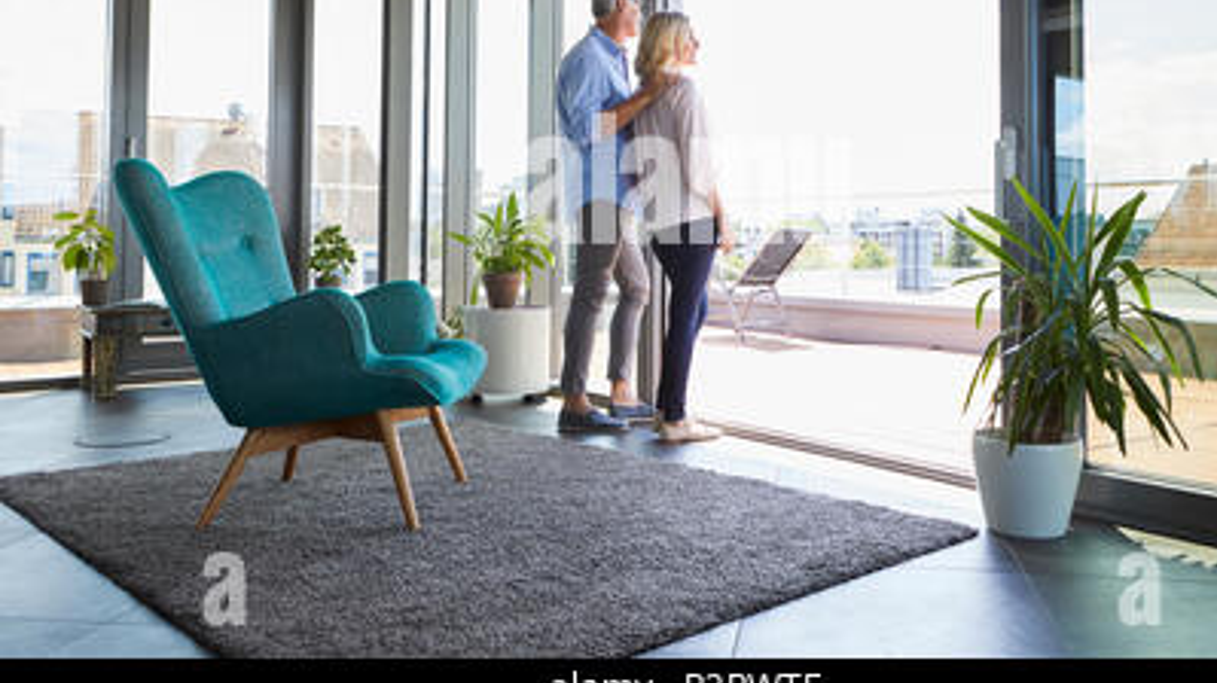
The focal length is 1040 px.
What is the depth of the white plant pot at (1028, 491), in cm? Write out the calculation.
Edge pixels: (973, 464), (1083, 464)
True size ~ 25.7 cm
Size in the image = 1083 - 973 = 110 px
Distance = focal length * true size / size in the image = 1040 * 25.7 / 110 = 243.0 cm
